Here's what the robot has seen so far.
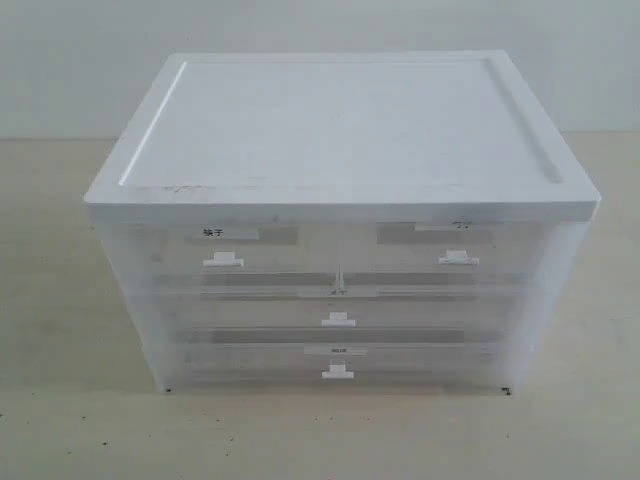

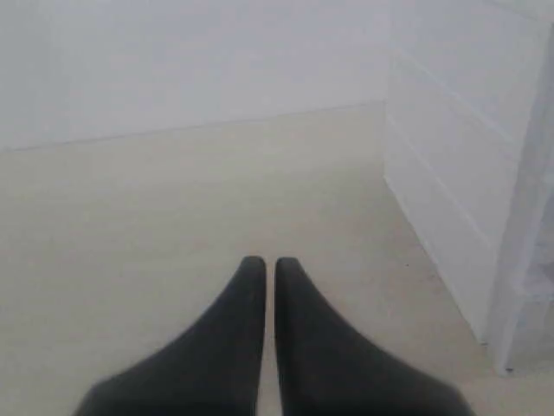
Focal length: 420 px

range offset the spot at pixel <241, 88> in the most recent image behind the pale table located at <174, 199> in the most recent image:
15.2 centimeters
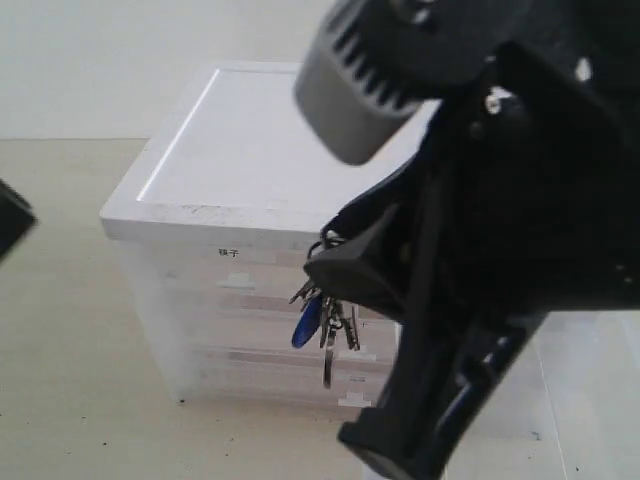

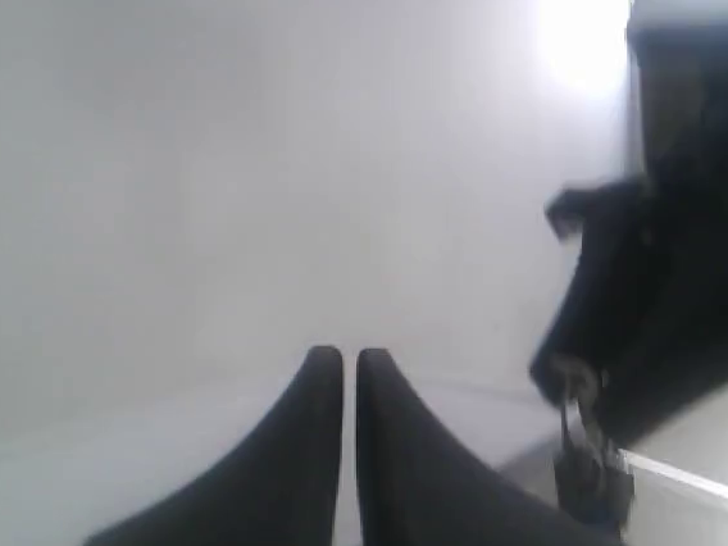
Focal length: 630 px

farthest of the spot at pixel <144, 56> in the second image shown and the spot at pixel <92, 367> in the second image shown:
the spot at pixel <144, 56> in the second image shown
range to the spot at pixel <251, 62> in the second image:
63.9 centimeters
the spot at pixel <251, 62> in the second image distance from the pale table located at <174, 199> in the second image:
25.5 centimeters
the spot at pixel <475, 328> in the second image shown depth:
30.7 centimeters
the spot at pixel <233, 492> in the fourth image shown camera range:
7.1 centimeters
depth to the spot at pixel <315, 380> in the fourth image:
10.0 centimeters
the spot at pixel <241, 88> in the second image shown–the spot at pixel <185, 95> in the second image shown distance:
8.6 centimeters
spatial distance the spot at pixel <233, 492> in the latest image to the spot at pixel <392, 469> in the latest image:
2.0 centimeters
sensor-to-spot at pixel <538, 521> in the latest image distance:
6.7 centimeters
